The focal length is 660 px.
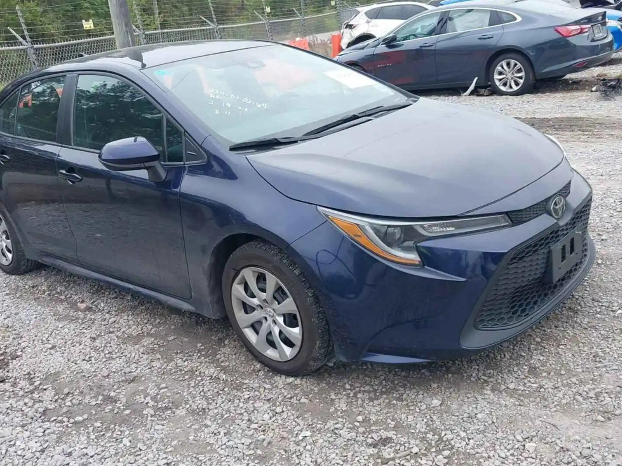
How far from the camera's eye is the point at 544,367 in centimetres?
322

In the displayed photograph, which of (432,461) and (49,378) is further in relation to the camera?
(49,378)

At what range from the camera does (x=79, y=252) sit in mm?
4325

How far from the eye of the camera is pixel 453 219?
9.43 ft

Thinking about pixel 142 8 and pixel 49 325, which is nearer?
pixel 49 325

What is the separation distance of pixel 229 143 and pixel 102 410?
152 centimetres

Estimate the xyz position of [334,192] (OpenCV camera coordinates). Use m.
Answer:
(0.11, -0.18, 2.98)

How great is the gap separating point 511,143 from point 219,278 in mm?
1703

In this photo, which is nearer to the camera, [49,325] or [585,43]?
[49,325]

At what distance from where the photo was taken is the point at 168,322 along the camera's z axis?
166 inches

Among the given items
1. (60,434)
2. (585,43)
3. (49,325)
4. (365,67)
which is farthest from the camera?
(365,67)

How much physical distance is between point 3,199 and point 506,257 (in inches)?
148

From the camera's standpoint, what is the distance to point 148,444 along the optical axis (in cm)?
305

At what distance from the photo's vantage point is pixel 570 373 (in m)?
3.14

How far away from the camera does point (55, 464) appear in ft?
9.80

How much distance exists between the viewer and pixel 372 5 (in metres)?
17.2

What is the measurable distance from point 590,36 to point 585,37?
0.40 feet

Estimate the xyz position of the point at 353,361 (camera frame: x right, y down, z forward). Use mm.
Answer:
(198, 602, 3090)

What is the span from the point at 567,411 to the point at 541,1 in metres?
8.98

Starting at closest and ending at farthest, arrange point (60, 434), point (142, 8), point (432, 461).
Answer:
point (432, 461), point (60, 434), point (142, 8)

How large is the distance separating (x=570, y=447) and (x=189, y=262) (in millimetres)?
2027

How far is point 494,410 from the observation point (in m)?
2.96

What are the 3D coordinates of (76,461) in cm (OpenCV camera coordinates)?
(-107, 104, 299)
